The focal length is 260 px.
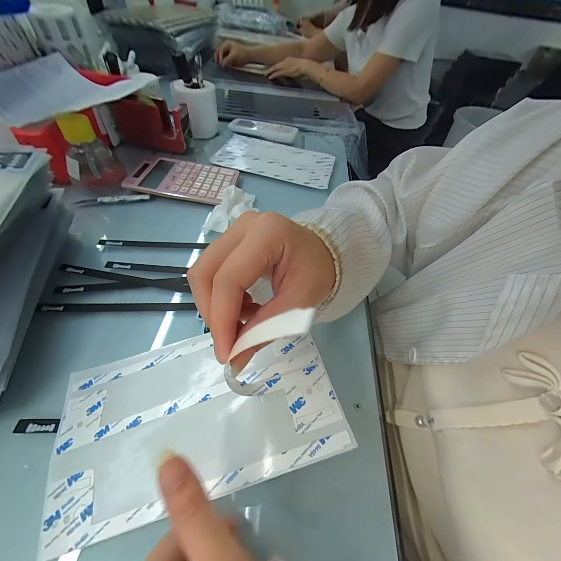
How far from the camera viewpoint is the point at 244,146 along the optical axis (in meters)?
0.559

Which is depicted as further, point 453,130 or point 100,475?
point 453,130

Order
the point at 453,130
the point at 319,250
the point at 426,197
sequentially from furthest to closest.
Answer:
the point at 453,130 > the point at 426,197 > the point at 319,250

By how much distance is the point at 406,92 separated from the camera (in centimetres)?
85.3

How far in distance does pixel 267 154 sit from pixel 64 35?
0.484 m

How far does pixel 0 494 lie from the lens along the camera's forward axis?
19.7cm

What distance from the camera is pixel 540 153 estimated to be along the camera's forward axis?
19.5 cm

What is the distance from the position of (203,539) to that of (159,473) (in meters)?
0.039

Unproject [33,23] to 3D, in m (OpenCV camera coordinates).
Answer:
(-0.495, -0.515, 0.516)

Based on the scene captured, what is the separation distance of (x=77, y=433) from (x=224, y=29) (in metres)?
1.791

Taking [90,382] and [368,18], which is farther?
[368,18]

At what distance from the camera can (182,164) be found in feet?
1.559

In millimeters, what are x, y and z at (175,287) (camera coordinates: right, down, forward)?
(-134, 9, 326)

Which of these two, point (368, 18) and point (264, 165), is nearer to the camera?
point (264, 165)

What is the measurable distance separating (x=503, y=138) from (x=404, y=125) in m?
0.901

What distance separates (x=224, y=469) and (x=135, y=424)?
0.279ft

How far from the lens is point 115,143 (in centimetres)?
52.5

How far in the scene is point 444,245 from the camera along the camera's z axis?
0.277m

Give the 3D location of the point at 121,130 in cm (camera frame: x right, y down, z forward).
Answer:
(-31.6, -30.0, 51.4)

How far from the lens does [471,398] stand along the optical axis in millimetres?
216

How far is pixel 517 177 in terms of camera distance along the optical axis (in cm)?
20.9

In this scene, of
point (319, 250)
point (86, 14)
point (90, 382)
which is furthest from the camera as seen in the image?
point (86, 14)

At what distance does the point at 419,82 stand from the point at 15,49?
3.426ft
